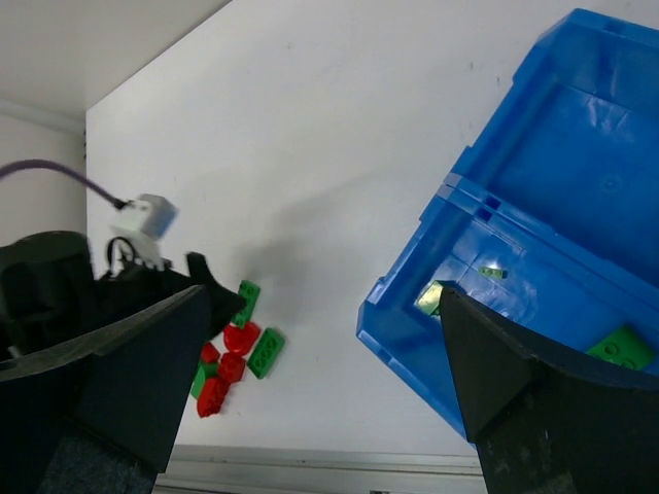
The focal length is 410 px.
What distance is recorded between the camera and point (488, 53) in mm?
429

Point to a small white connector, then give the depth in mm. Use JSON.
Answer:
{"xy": [144, 218], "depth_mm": 387}

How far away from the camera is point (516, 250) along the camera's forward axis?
38.9cm

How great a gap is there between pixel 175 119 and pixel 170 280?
16.27 inches

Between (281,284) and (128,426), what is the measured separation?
0.456 meters

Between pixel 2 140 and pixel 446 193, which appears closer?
pixel 446 193

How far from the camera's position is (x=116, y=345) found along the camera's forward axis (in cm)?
8.9

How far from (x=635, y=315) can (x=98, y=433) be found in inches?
11.42

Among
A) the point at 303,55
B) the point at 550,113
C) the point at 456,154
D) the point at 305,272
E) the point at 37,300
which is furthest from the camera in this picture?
the point at 303,55

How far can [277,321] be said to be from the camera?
1.789 ft

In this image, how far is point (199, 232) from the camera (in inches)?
25.59

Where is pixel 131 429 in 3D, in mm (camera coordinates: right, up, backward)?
(-49, -44, -94)

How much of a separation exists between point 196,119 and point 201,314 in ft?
2.047

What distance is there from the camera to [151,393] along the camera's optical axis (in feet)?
0.341

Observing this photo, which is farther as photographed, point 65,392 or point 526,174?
point 526,174

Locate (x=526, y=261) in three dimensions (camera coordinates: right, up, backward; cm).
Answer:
(18.0, -1.7, -38.4)

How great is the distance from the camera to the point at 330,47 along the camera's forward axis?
545mm

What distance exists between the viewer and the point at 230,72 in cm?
65.0
